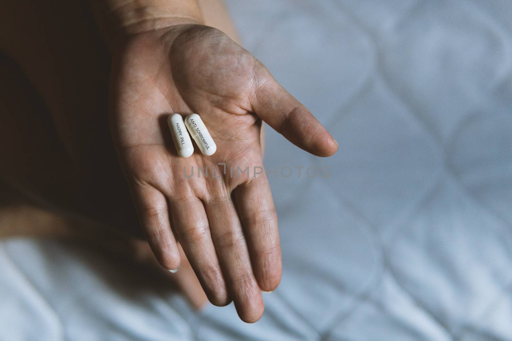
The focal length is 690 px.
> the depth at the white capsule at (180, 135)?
Approx. 0.33 m
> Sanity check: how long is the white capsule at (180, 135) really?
Approx. 0.02 m
